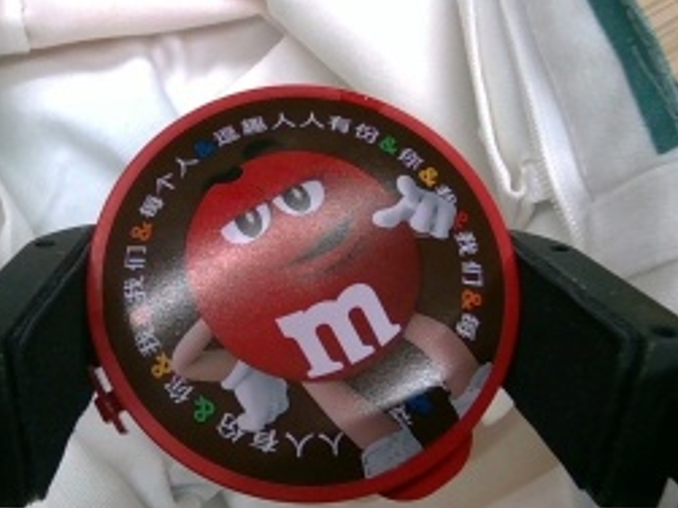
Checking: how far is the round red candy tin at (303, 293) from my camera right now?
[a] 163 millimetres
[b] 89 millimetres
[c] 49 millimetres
[b] 89 millimetres
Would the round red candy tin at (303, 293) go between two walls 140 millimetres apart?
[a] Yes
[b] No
[a] Yes
